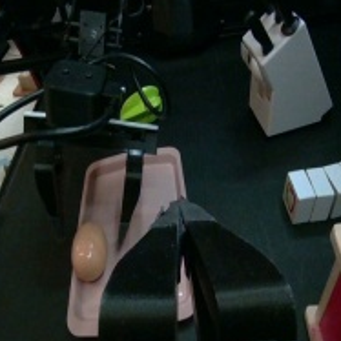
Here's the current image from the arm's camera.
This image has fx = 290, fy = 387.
### Identify whichever of the egg at pixel (92, 250) and the spot at (192, 28) lies farther from the camera.
the spot at (192, 28)

### Less than 70 centimeters from the camera: is that where the knife block at pixel (285, 71) is? Reply YES or NO.
YES

### The spot at (230, 175) to the egg at pixel (92, 250), how far? No need to be exact.
21 centimeters

### Which of the two, the tray at pixel (88, 307) or the spot at (230, 175), is further from the camera?
the spot at (230, 175)

### What distance separates the spot at (199, 86) from the camera? No need to be exact.
57 centimeters

### The spot at (77, 241) or the spot at (46, 228): which one is farther away from the camera?
the spot at (46, 228)

### Is the spot at (263, 148) nearer to the camera than the spot at (175, 75), or the other way round?
the spot at (263, 148)

